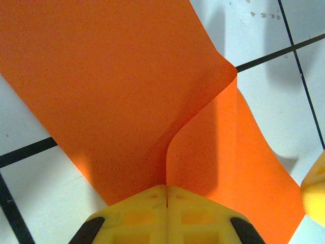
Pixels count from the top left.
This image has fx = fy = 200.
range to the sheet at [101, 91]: 86 mm
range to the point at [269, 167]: 131 mm
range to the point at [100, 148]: 84 mm
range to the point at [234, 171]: 116 mm
